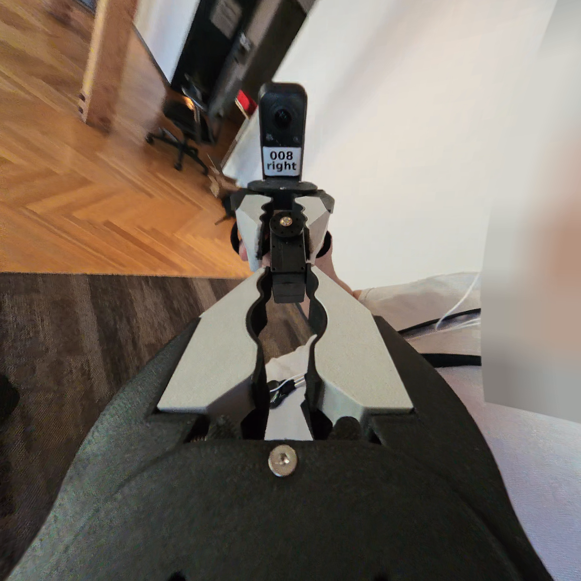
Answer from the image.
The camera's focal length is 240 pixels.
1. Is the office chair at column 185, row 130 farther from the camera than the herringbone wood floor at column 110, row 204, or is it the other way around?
office chair
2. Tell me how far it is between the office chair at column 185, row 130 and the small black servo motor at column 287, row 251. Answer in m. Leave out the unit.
3.17
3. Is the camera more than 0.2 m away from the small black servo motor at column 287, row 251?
nope
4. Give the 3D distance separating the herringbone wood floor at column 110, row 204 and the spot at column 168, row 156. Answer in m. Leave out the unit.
1.28
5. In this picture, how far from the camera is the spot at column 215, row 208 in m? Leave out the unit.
2.71
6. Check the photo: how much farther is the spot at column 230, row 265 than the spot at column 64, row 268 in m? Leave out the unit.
0.95
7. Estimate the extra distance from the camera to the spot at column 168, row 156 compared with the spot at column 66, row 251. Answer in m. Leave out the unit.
1.35
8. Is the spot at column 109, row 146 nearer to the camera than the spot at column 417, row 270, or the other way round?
spot at column 417, row 270
